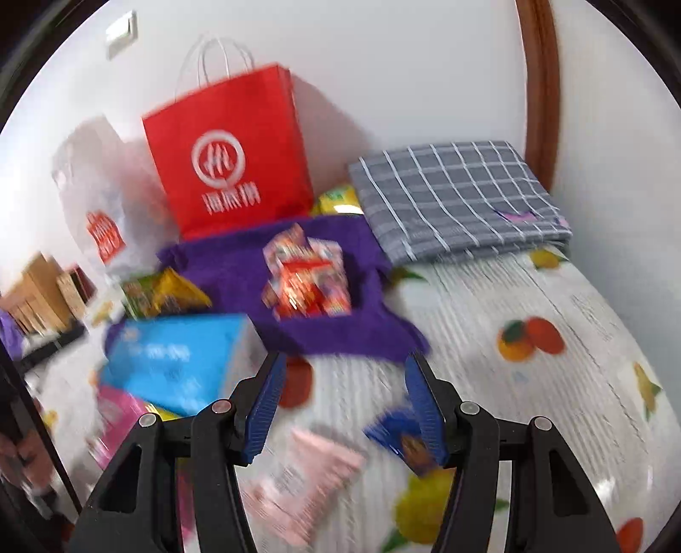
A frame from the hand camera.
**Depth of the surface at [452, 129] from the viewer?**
39.2 cm

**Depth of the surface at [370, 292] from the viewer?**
23.7 cm

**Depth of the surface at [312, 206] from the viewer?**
39.7 cm

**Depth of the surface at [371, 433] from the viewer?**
16.5 cm

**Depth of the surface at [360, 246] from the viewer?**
30.9 cm

